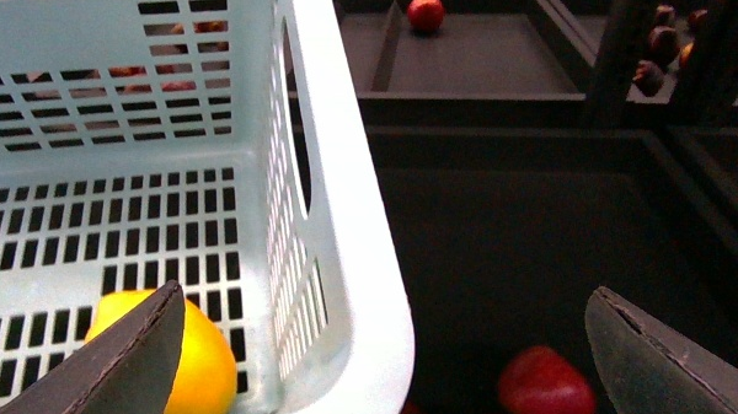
**Question:** Is the lemon seen at (201,401) on the gripper's right or left side?
Options: left | right
**Answer:** left

**Question:** In the picture from the camera on the wrist, what's the up/down difference between the lemon seen at (201,401) and the gripper's direction line?
Options: up by 139 mm | down by 139 mm
**Answer:** down by 139 mm

**Question:** How far is the lemon seen at (201,401) beyond where the jaws currently end, along the gripper axis?
Options: 80 mm | 45 mm | 141 mm
**Answer:** 80 mm

